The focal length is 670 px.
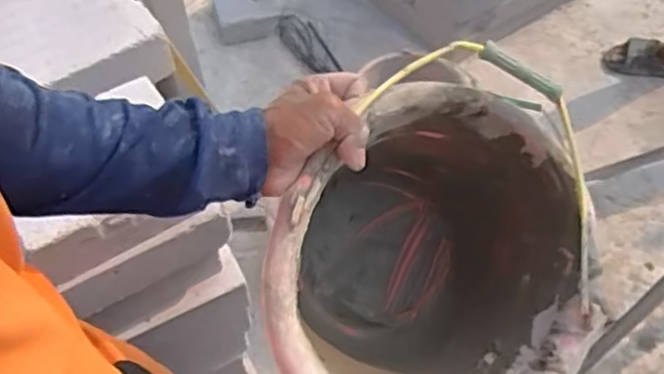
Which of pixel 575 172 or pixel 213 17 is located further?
pixel 213 17

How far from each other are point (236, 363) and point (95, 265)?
43.5cm

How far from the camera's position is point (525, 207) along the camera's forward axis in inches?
24.72

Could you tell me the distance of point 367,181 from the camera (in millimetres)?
721

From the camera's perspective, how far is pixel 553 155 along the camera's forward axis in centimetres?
56.3

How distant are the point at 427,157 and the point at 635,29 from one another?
1.784 meters

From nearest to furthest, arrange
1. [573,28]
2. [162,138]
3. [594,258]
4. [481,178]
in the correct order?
[162,138] → [594,258] → [481,178] → [573,28]

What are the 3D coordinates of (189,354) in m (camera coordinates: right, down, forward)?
(-0.206, 0.241, 0.964)

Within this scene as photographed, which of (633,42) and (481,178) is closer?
(481,178)

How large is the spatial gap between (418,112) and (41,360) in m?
0.335

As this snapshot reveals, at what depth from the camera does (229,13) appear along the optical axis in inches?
82.12

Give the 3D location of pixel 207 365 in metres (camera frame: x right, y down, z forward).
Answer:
(-0.187, 0.269, 1.011)

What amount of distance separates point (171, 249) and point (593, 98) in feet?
5.193

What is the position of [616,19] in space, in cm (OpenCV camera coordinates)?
(92.3, -54.4, 215.3)

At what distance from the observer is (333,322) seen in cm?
68.9

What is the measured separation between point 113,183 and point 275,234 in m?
0.119

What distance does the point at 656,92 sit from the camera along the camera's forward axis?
1.936m

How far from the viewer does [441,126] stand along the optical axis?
1.968 feet

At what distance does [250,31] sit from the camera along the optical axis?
2.059m

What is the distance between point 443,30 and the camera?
2011mm

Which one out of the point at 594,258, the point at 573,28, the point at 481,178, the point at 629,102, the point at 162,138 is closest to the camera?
the point at 162,138

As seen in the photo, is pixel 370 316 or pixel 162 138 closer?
pixel 162 138

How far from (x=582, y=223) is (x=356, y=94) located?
0.730 ft
